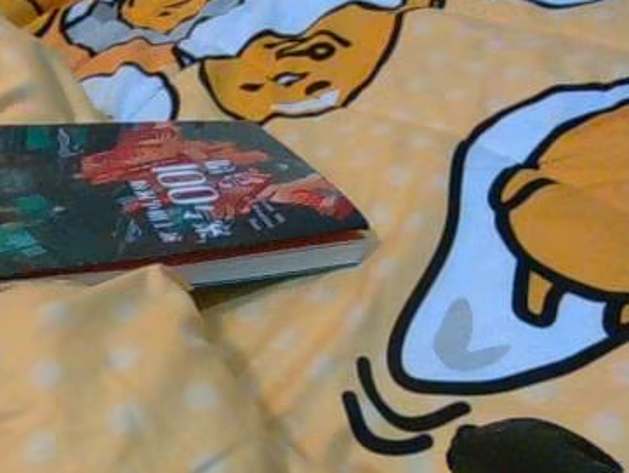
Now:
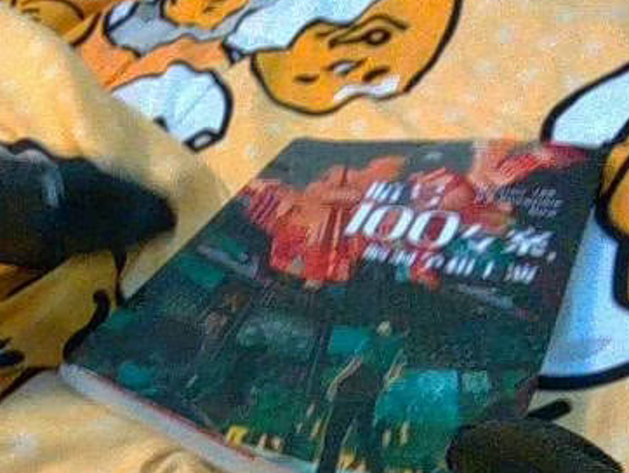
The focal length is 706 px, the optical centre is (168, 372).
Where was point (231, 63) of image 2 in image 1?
[182, 67]
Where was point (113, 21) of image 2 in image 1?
[70, 19]
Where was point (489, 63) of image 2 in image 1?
[421, 83]
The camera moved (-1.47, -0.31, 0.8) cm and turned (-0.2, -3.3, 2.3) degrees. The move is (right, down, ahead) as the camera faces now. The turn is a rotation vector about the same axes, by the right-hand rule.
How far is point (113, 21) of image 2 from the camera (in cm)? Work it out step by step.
Same point in image 1: (70, 19)
Lens distortion: small
With the camera's turn undone = (70, 19) rotated by (0.2, 3.3, -2.3) degrees = (97, 22)
Disparity in x = 97 - 113 = -16 px
Pixels from centre = 97 - 168 = -71 px
Depth = (focal length * move right - pixels from centre * move ahead) / disparity = (706 * (-1.47) - (-71) * 0.8) / (-16) = (-1037.82 - (-56.8)) / (-16) = -981.02 / (-16) = 61.3 cm
